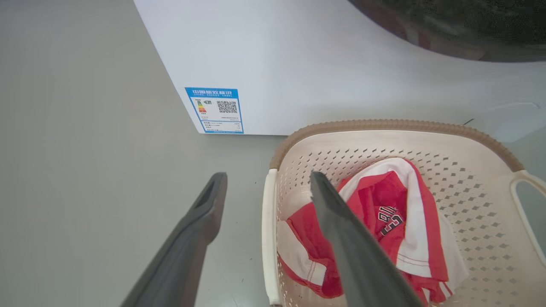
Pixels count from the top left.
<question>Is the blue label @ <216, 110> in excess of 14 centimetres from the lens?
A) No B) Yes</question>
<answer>B</answer>
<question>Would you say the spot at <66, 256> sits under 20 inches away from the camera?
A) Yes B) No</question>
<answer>A</answer>
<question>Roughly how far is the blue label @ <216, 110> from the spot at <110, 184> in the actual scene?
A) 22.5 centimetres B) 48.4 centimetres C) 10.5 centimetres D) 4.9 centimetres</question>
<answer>A</answer>
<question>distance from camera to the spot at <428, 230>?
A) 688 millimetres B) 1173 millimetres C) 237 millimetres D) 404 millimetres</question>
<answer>C</answer>
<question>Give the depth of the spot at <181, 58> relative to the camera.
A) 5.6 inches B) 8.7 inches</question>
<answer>B</answer>
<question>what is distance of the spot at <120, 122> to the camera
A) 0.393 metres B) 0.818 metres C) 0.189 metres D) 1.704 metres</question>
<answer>A</answer>
